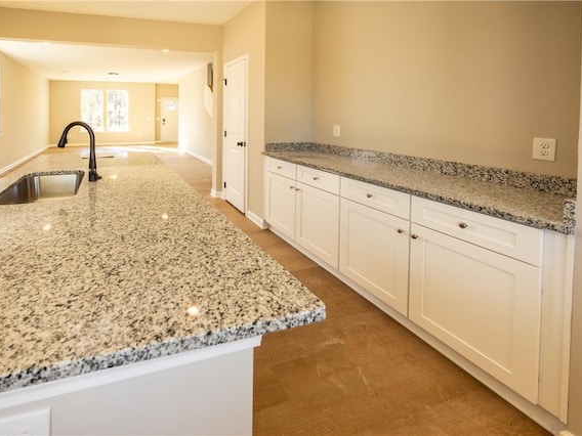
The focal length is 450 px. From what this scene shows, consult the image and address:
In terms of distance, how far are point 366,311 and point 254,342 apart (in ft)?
7.05

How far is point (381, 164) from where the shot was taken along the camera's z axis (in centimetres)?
355

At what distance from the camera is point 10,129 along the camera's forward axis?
942cm

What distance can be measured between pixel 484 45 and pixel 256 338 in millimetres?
2473

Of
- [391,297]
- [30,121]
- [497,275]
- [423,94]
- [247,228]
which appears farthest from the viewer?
[30,121]

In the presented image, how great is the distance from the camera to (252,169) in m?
5.12

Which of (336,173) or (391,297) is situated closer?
(391,297)

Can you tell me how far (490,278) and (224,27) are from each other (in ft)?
17.1

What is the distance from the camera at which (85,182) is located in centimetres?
217

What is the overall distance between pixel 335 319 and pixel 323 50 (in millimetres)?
2893

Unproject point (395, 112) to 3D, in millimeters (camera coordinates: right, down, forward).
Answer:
(789, -804, 3430)

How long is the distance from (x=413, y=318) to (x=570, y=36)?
5.16 feet

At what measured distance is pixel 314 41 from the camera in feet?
15.3

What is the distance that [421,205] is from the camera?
7.50 feet

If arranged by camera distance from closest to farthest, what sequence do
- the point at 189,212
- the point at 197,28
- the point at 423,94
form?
the point at 189,212, the point at 423,94, the point at 197,28

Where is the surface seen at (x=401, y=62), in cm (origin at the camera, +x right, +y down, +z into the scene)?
(81, -114, 333)

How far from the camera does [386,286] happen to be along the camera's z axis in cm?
264

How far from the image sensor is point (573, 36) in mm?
2118

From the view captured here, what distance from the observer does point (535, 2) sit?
7.46 ft

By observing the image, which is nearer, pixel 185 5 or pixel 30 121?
pixel 185 5

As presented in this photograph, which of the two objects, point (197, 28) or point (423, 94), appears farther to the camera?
point (197, 28)

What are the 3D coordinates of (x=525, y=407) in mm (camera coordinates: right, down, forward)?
(954, 774, 1840)

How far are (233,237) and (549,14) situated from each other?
6.63 feet
